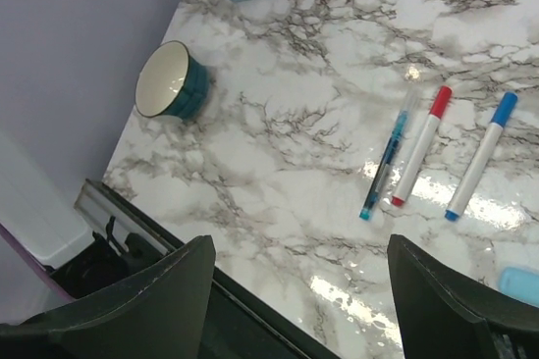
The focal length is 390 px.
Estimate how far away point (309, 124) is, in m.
0.455
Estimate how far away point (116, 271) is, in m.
0.450
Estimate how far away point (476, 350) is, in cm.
6.8
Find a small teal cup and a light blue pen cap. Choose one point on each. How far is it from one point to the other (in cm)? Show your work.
Small teal cup: pixel (172, 84), depth ≈ 53.2 cm
Light blue pen cap: pixel (508, 102), depth ≈ 33.4 cm
Offset in the image plane ≈ 37.4 cm
Depth offset = 53.2 - 33.4 = 19.8 cm
Distance = sqrt(offset in the image plane^2 + depth offset^2) = sqrt(37.4^2 + 19.8^2) = 42.3 cm
